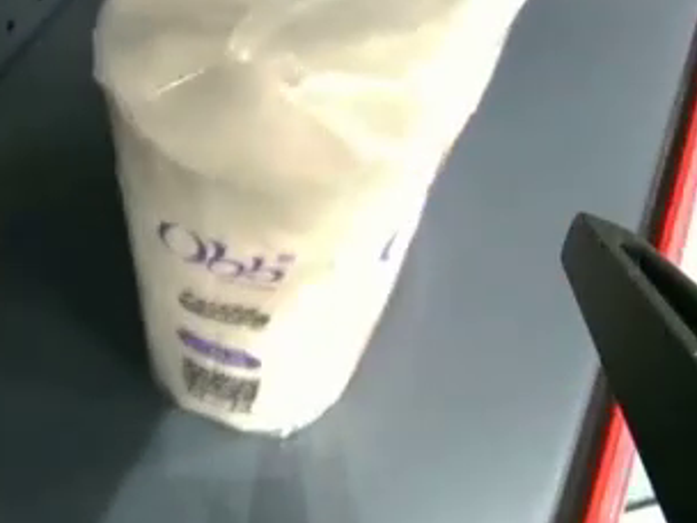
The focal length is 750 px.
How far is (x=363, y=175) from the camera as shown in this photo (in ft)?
0.43

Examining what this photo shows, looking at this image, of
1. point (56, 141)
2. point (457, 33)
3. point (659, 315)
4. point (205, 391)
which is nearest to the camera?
point (659, 315)

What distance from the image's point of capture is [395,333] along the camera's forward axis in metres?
0.28

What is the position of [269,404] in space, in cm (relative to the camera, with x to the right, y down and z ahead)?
(-2.4, 4.4, 23.3)

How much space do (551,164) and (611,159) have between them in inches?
0.89

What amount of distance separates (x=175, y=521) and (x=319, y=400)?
0.205 feet

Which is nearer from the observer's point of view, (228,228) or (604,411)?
(228,228)

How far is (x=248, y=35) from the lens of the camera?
5.18 inches

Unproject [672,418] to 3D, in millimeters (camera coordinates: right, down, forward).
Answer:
(44, 21, 112)

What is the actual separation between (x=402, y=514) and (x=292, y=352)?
3.35 inches

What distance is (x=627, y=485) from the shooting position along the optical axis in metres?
0.26

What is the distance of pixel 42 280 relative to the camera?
0.946 ft

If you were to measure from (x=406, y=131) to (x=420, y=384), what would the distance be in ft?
0.51

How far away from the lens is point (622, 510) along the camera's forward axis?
0.852 ft

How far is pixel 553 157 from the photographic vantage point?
1.063ft

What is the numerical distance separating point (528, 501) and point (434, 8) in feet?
0.56

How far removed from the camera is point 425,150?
0.14 meters

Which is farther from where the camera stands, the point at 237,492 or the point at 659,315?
the point at 237,492

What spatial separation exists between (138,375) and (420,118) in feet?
0.57

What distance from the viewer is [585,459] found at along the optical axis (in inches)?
10.41

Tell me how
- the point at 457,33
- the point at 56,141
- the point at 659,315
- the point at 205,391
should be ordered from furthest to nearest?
the point at 56,141, the point at 205,391, the point at 457,33, the point at 659,315

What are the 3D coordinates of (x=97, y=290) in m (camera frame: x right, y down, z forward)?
(-0.098, 0.011, 0.289)

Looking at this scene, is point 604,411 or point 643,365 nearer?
point 643,365
